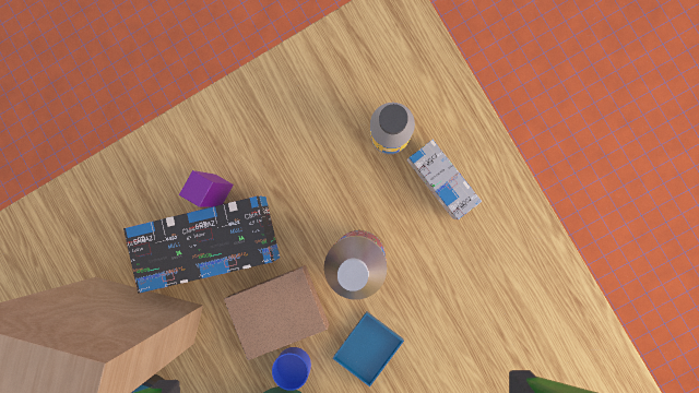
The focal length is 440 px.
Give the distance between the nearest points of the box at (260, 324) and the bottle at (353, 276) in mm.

37

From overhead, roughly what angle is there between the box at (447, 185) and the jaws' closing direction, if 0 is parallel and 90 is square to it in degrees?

53

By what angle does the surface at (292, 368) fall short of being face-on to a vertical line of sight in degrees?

0

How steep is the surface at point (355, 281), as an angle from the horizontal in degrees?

0

